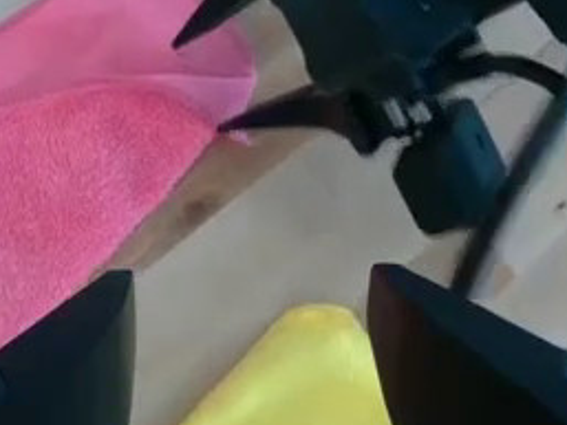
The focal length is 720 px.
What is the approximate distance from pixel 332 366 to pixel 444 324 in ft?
0.961

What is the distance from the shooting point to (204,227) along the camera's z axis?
366 mm

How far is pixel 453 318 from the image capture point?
0.291 ft

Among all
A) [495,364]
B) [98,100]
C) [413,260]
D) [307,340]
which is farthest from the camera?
[413,260]

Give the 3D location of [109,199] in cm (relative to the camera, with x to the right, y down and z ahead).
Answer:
(-8.6, -0.6, 34.2)

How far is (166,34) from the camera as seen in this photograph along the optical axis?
35.1cm

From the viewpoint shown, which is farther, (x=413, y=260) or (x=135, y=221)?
(x=413, y=260)

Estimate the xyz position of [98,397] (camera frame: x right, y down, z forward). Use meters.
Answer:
(-0.021, 0.020, 0.078)

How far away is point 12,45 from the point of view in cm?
33.4

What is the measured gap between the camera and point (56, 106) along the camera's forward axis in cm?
33.2

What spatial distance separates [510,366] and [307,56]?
0.514ft

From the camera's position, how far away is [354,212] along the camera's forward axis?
39.1cm

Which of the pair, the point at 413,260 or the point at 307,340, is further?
the point at 413,260

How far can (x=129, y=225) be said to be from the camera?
348 mm

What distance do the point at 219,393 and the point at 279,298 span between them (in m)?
0.057

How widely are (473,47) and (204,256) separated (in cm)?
18.4

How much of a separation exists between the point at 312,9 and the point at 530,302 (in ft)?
0.886

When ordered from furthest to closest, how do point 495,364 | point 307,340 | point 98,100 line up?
point 307,340
point 98,100
point 495,364

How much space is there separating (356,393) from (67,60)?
222mm

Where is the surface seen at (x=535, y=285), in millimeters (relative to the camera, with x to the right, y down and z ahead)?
(138, 40, 423)

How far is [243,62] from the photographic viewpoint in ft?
1.194

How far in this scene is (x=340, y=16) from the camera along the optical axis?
8.14 inches
